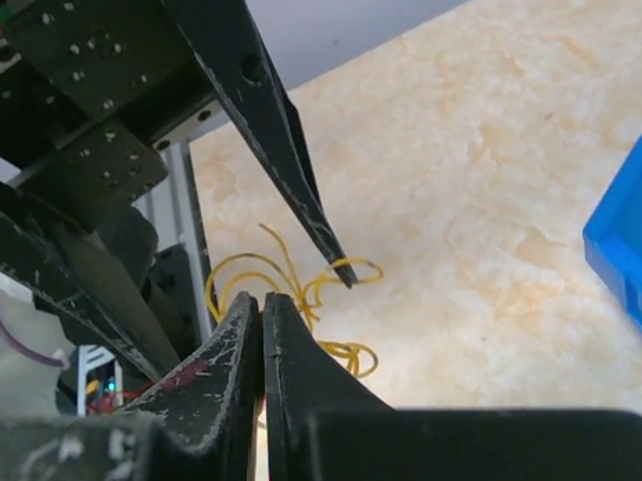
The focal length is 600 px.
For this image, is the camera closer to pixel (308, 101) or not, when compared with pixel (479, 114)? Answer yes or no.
no

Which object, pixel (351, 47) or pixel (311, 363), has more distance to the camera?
pixel (351, 47)

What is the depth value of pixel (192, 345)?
around 47.7 centimetres

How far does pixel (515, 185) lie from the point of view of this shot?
around 47.4 centimetres

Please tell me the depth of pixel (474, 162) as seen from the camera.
around 50.2 centimetres

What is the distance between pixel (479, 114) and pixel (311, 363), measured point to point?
around 47.8 centimetres

